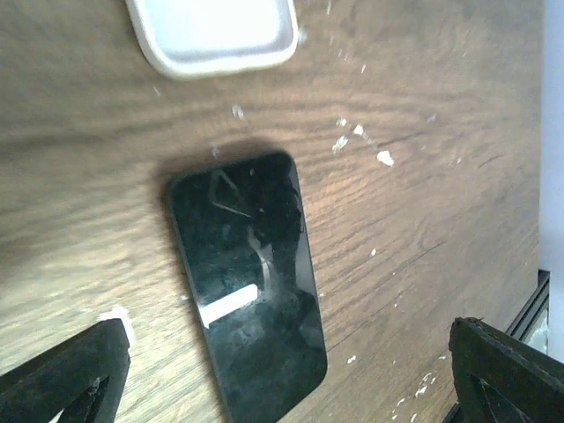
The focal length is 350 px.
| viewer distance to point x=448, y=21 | 302 millimeters |
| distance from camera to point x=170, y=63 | 137 millimeters |
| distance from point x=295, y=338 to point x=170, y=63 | 155 millimeters |
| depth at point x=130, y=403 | 146 millimeters |
